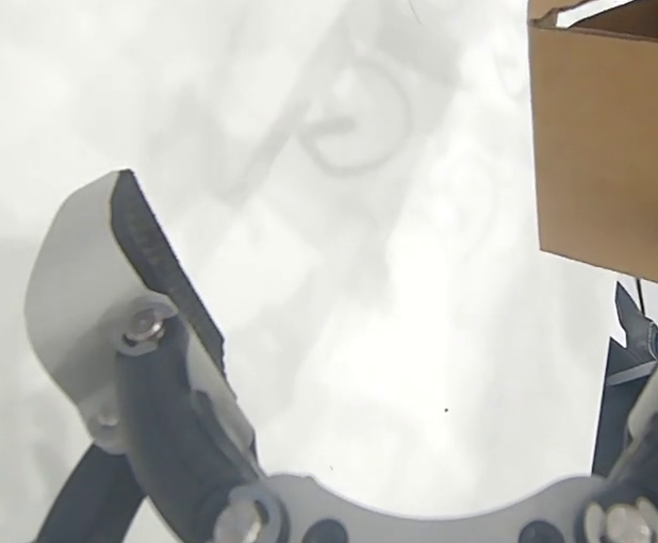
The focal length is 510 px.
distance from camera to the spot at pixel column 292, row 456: 10 in
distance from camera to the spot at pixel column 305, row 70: 11 in
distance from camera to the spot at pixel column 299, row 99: 11 in
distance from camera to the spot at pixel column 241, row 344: 10 in
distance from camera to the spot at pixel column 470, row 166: 13 in
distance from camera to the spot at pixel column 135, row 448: 3 in
